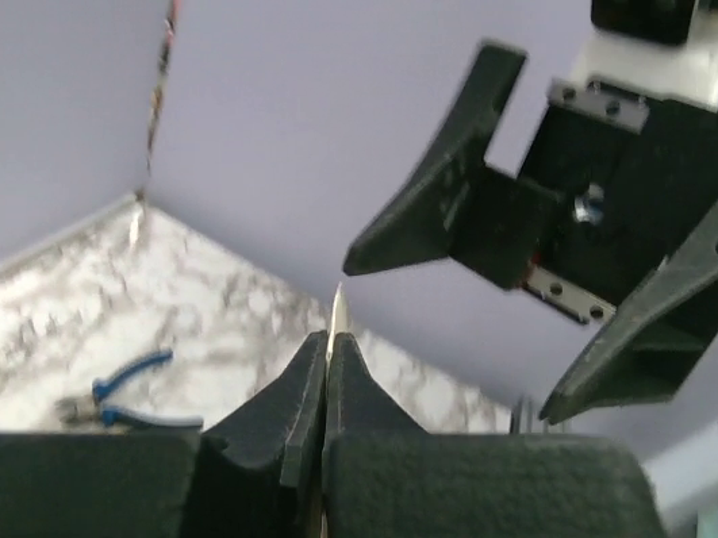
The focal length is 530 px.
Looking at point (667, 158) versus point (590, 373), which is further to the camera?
point (667, 158)

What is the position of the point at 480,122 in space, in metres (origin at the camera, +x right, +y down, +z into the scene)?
(0.051, -0.062, 0.225)

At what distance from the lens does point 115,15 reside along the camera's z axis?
0.681 meters

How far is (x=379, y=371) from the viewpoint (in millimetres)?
813

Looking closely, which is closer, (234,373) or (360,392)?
(360,392)

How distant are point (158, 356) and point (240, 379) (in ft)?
0.352

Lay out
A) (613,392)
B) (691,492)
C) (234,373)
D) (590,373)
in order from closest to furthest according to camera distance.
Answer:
1. (590,373)
2. (613,392)
3. (691,492)
4. (234,373)

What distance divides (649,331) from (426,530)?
182 mm

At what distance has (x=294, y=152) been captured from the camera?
2.675 feet

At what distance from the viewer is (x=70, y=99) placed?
0.679 m

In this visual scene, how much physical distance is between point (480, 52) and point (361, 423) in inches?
7.92

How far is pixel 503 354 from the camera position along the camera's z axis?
858 mm

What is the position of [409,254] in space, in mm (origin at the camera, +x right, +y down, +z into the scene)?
(22, -6, 234)

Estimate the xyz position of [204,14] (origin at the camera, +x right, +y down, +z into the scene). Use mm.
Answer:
(-222, -367, 763)

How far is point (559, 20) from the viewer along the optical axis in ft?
2.027

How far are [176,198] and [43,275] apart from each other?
285mm

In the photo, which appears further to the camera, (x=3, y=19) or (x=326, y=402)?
(x=3, y=19)

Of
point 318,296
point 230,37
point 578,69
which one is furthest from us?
point 318,296

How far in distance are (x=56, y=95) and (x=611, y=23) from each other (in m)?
0.659

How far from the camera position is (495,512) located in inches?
1.22

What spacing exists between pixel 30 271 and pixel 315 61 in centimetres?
47.9

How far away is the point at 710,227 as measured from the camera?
174mm

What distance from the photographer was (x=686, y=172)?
0.199 m
